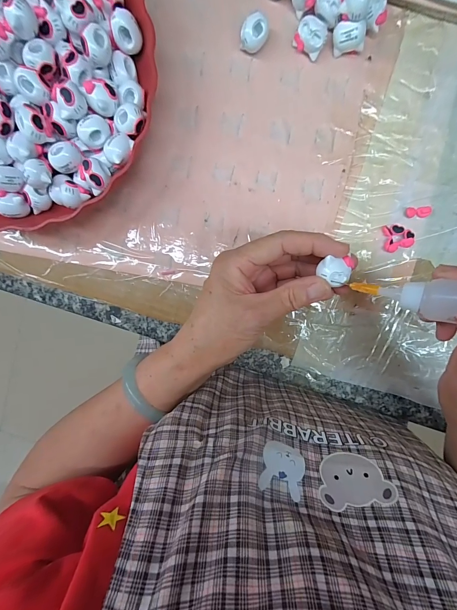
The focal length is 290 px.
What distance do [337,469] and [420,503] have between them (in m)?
0.055

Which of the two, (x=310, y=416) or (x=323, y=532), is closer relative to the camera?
(x=323, y=532)

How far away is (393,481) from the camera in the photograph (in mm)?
187

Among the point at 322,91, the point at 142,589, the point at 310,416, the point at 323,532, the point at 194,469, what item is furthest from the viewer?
the point at 322,91

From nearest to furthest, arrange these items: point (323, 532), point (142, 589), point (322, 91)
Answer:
1. point (142, 589)
2. point (323, 532)
3. point (322, 91)

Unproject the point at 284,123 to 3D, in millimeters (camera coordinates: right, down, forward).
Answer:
(53, -165, 286)

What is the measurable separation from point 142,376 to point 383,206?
268 mm

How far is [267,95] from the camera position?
0.938 ft

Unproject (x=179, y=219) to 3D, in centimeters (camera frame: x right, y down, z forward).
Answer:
(-4.7, -8.1, 29.6)

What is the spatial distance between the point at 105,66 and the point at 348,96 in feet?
0.708

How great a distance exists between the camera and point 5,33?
24.9cm

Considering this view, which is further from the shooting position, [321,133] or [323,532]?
[321,133]

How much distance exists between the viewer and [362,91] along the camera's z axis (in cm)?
27.9

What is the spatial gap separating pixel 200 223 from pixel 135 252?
0.071m

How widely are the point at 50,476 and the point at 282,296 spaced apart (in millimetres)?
256

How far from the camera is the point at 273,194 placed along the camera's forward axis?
0.288 meters

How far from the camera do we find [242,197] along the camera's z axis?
290 millimetres

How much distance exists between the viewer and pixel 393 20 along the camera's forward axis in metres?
0.273

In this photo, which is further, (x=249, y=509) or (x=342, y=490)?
(x=342, y=490)

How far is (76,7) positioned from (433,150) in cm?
31.9

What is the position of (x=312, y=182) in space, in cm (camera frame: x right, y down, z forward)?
(8.0, -11.4, 28.6)

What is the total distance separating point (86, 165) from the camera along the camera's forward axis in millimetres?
261

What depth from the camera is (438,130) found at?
10.86 inches
